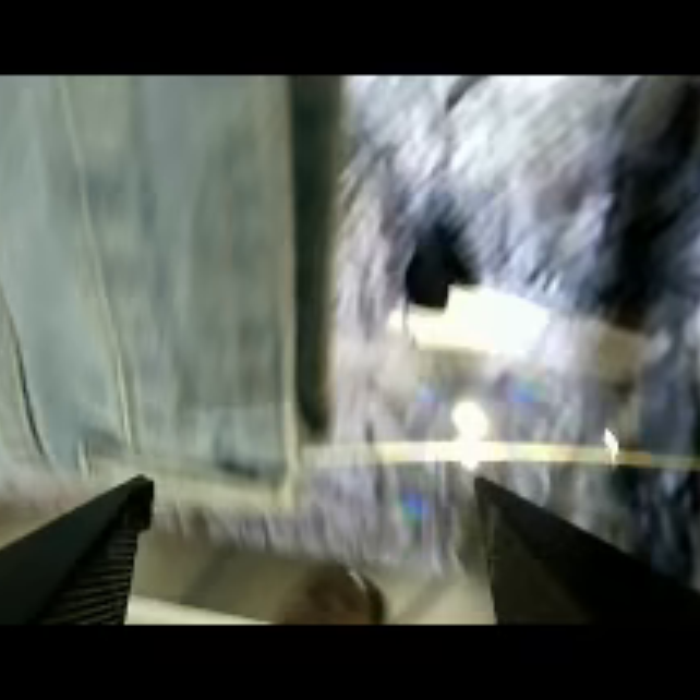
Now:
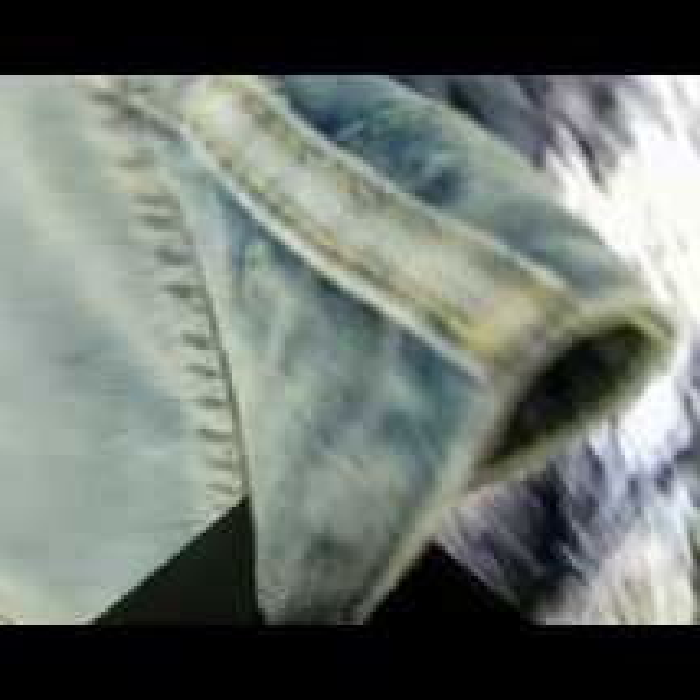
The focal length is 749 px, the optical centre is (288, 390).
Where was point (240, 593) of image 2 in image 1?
on the gripper
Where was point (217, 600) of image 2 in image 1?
on the gripper
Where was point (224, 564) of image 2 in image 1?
on the gripper
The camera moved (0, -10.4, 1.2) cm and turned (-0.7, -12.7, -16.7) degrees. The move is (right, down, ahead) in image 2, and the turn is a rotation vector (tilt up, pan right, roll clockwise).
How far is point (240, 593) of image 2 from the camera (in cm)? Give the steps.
In image 1: it moves with the camera, so can't triangulate
Depth by eye ≈ 11.2 cm
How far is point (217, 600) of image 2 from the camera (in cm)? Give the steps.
In image 1: it moves with the camera, so can't triangulate
Depth by eye ≈ 10.9 cm
